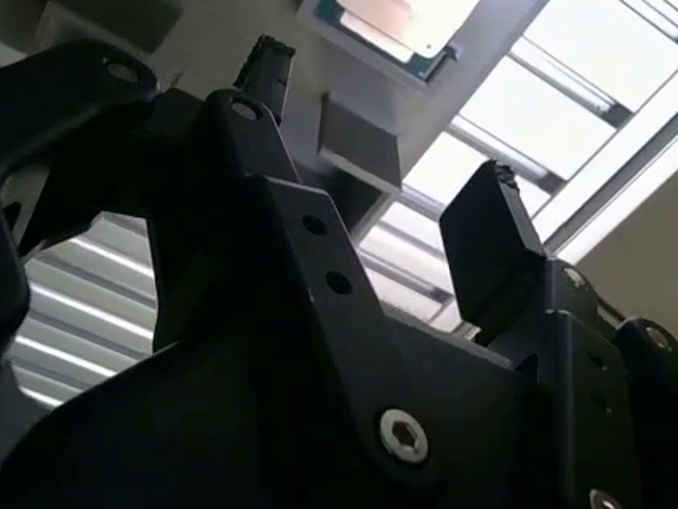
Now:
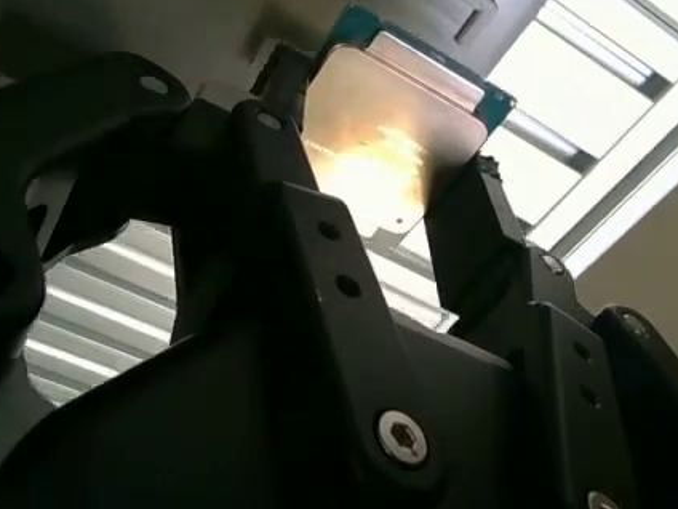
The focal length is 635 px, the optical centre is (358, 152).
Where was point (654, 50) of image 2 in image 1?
out of view
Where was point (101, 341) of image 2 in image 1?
[133, 300]
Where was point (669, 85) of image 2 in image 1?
out of view
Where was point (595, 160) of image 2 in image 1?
[631, 114]
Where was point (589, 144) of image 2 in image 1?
[626, 98]
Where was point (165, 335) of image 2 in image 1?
hidden
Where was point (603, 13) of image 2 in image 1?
out of view
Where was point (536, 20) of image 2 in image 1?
out of view
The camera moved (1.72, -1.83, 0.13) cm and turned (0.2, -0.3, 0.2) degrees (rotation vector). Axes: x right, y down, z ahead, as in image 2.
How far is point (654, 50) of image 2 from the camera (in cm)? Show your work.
Same point in image 1: out of view, so can't triangulate
Depth by eye ≈ 23.0 cm
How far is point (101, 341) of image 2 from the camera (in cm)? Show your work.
Same point in image 1: (133, 300)
Lens distortion: small
Without the rotation = (133, 300) rotated by (-0.2, 0.3, -0.2) degrees = (137, 303)
Shift in y = 303 - 341 = -38 px
Pixels from centre = 303 - 152 = 151 px
Depth = (focal length × move down - pixels from centre × move ahead) / shift = (635 × (-1.83) - 151 × 0.13) / (-38) = (-1162.05 - 19.63) / (-38) = -1181.68 / (-38) = 31.1 cm
